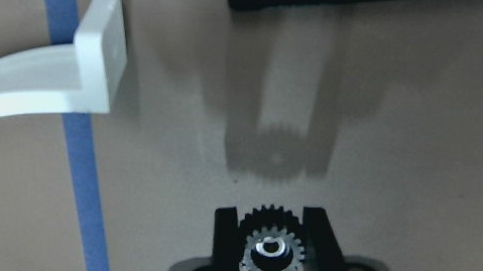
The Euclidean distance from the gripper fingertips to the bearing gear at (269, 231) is 0.4 in.
